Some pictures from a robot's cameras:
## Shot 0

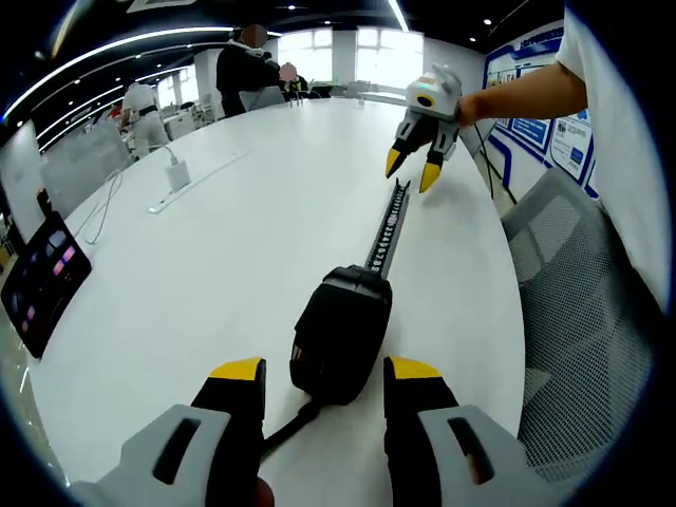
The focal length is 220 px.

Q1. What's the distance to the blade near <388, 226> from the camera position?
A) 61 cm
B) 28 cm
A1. B)

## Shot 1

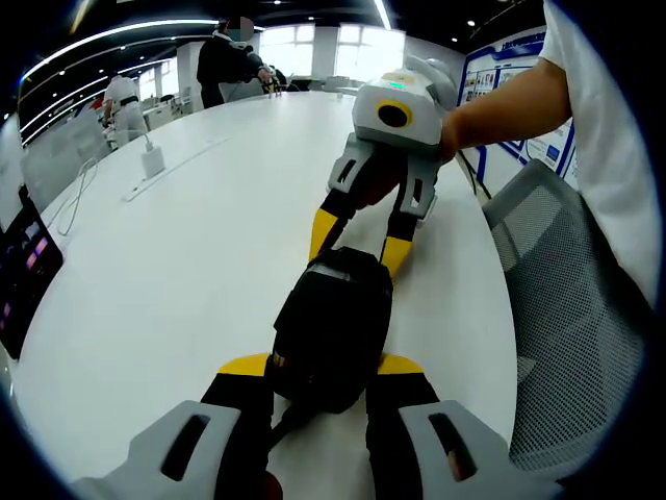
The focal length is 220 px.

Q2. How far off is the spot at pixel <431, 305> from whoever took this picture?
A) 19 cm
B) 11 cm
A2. A)

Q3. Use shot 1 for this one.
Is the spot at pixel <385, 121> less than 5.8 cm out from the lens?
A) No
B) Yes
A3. A)

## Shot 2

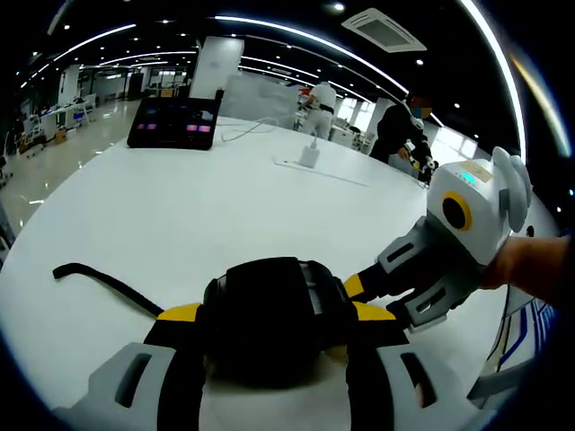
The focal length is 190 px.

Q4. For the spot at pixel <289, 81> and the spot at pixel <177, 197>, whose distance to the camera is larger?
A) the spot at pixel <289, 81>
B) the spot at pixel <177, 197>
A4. A)

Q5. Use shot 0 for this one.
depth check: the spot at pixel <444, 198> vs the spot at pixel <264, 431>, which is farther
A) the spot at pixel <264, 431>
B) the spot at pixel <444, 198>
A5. B)

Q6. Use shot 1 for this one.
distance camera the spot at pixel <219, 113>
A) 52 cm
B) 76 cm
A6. B)

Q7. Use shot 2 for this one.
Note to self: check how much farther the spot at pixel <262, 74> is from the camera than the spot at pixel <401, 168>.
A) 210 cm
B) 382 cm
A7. B)

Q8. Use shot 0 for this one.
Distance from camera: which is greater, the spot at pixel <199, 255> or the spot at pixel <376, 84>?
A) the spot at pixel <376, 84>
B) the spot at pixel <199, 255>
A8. A)

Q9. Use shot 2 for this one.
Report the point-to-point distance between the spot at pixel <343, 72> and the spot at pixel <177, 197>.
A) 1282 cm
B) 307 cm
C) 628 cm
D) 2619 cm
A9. C)

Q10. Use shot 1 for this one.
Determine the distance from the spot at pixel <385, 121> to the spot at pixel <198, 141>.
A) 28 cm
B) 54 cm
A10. B)

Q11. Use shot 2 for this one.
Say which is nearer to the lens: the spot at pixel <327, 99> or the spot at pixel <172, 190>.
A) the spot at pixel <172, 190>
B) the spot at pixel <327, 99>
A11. A)

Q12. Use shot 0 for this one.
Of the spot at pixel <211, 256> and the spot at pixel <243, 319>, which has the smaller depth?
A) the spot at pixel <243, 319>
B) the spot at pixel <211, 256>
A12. A)

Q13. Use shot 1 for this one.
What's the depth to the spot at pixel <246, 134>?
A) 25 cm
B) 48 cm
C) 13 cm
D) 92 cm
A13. B)

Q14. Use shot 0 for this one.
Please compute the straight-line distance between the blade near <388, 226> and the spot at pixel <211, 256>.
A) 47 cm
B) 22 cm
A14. B)

